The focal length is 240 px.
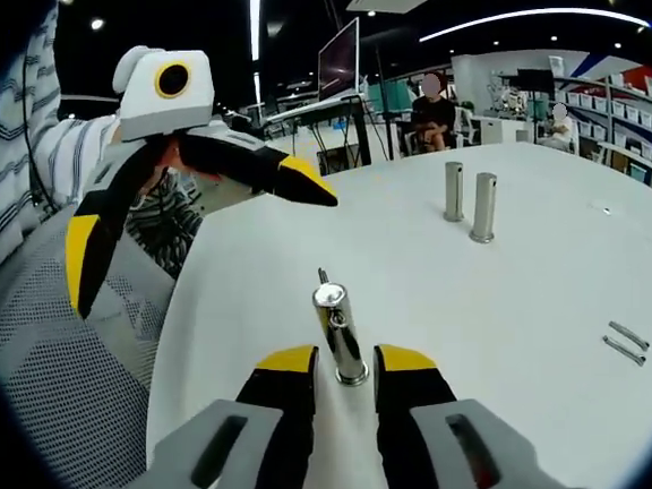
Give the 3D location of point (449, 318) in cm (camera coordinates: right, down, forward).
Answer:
(8.0, 4.8, 13.6)

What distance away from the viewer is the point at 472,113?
279.0 cm

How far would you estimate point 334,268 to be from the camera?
213 millimetres

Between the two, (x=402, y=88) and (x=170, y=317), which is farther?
(x=402, y=88)

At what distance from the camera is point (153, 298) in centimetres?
21.4

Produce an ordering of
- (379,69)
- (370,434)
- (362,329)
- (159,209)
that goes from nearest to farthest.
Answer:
(370,434)
(362,329)
(159,209)
(379,69)

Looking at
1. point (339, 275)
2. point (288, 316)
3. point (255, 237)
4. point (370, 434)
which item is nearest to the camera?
point (370, 434)

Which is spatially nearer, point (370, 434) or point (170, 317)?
point (370, 434)

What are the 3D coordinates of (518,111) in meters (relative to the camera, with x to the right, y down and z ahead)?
(3.242, -2.246, 2.577)

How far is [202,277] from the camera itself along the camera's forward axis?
24.5cm

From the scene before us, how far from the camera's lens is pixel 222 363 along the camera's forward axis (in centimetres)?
13.8

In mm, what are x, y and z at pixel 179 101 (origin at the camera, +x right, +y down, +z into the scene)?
(-105, -101, 124)

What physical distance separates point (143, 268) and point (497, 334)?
33.8 cm

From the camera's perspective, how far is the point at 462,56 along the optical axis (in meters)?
3.714

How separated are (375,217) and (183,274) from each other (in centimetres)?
24.9

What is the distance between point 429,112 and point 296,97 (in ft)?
12.391

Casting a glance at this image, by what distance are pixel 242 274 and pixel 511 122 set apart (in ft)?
12.223

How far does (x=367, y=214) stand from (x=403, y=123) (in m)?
2.391

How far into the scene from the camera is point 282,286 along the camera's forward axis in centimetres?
20.4

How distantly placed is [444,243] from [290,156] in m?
0.159

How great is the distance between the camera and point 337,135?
6.161 ft

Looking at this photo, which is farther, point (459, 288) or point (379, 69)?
point (379, 69)

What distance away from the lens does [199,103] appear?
139 millimetres
